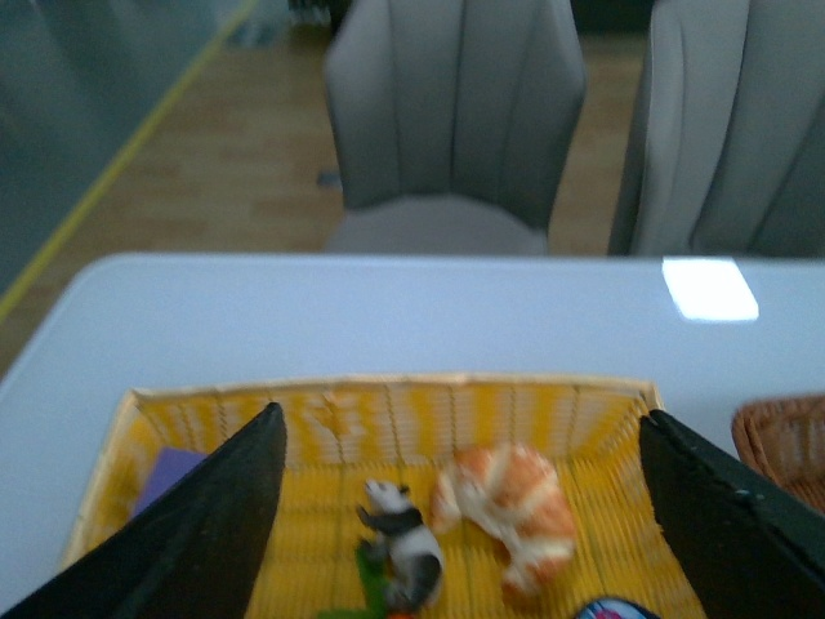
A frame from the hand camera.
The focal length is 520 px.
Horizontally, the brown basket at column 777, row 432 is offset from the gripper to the right.
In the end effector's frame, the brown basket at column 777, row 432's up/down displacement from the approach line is 0.189 m down.
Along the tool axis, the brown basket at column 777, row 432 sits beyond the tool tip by 0.201 m.
